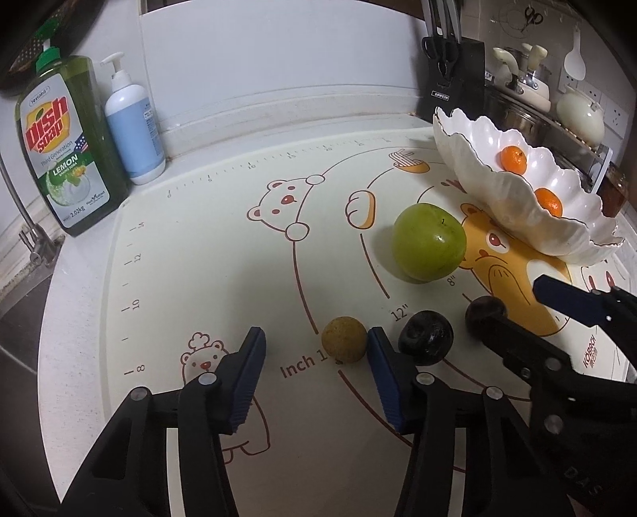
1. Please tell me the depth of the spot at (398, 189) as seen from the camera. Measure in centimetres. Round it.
22 centimetres
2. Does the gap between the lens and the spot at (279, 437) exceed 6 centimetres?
yep
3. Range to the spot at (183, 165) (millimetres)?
272 millimetres
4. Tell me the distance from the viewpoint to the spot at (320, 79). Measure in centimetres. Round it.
33 centimetres
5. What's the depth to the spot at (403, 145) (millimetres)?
301 millimetres
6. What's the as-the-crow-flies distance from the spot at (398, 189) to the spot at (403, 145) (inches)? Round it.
5 inches
